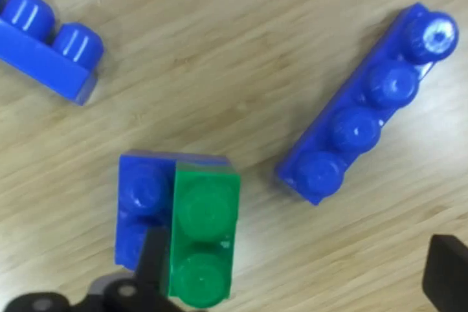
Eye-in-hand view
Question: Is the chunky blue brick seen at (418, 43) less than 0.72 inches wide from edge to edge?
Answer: no

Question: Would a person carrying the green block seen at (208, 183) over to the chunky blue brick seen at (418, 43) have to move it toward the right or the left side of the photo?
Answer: right

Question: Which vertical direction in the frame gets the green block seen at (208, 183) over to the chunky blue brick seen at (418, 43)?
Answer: up

